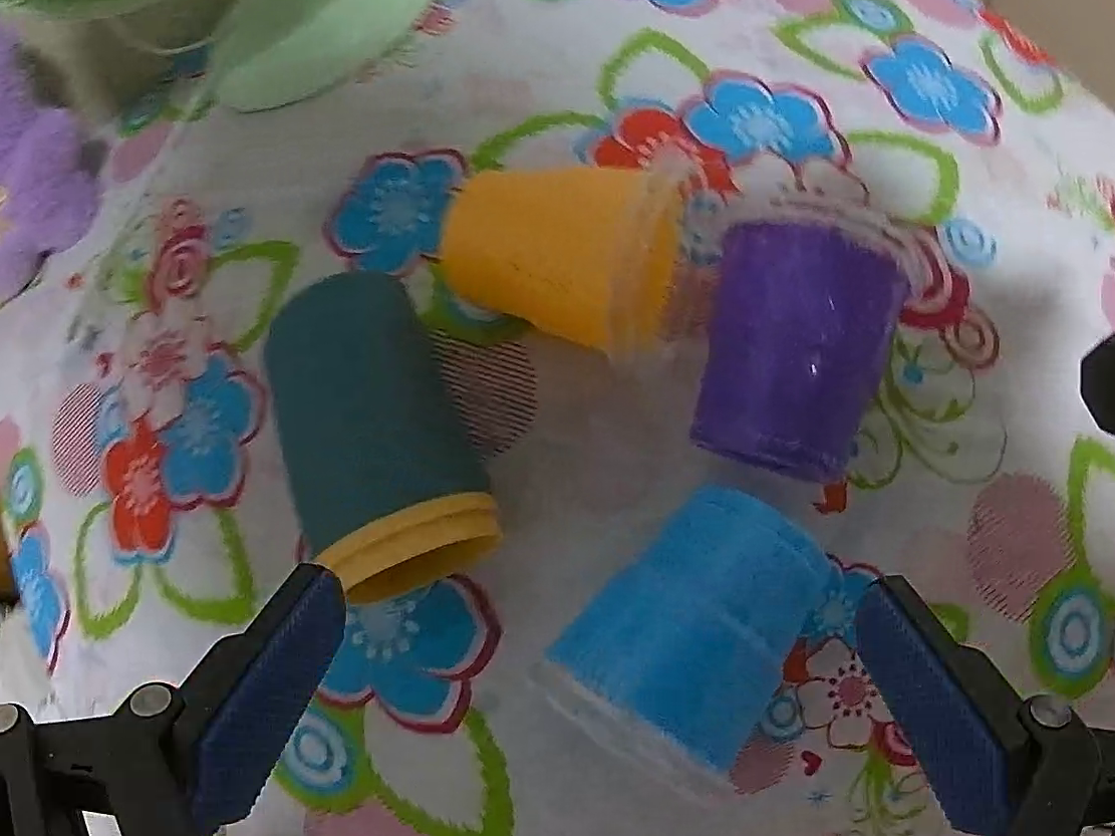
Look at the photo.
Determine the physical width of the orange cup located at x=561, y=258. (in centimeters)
5.8
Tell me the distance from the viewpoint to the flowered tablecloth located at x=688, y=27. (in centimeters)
29.4
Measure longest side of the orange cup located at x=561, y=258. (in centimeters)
9.1
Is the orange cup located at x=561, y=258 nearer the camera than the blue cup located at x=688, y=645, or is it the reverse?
blue cup
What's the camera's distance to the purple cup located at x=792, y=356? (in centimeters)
17.3
